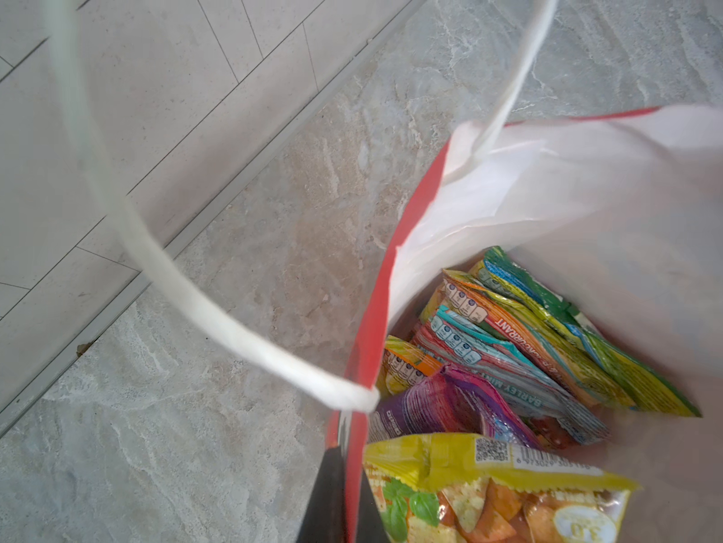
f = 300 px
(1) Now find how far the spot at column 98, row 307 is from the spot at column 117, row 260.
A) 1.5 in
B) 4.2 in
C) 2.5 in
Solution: C
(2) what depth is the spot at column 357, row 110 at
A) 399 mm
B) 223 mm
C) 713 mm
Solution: A
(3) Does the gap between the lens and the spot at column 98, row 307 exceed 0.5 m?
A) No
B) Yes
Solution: A
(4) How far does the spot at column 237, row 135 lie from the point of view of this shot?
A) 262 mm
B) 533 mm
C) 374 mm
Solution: C
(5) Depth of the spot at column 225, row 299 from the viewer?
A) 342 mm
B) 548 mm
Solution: A
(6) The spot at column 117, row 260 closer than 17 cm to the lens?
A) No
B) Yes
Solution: A
